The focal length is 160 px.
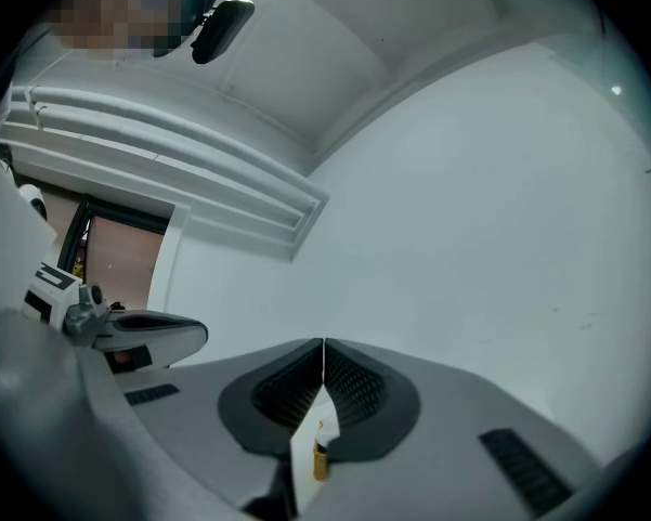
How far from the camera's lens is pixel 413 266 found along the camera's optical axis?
0.62 metres

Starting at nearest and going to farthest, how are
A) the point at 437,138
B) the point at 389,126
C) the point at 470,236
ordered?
the point at 470,236 < the point at 437,138 < the point at 389,126

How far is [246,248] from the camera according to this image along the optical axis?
104.3 centimetres

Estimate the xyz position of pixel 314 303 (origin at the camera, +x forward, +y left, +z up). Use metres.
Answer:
(0.961, 0.065, -0.260)

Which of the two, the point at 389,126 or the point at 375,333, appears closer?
the point at 375,333

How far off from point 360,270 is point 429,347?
450 mm

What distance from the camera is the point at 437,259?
554 mm

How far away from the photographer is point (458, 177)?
522 mm

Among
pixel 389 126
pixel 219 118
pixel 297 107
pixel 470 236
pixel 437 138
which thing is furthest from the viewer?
pixel 297 107

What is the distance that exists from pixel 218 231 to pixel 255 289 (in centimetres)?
44.8

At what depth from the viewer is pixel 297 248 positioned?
47.88 inches

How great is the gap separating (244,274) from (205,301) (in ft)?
0.95

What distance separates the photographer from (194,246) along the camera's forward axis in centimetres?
81.0

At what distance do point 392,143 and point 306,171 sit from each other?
95.5 centimetres

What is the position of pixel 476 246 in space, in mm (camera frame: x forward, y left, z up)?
(455, -529, 47)

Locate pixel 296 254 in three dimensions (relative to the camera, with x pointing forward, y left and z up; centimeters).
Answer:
(120.8, 21.8, 4.8)

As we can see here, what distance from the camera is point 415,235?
634 millimetres

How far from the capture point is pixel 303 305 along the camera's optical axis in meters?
1.02

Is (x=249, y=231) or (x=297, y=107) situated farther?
(x=297, y=107)

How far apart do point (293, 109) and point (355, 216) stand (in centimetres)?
143.5

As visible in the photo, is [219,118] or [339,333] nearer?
[339,333]

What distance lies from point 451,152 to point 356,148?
635 millimetres

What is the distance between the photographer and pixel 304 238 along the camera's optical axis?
46.33 inches
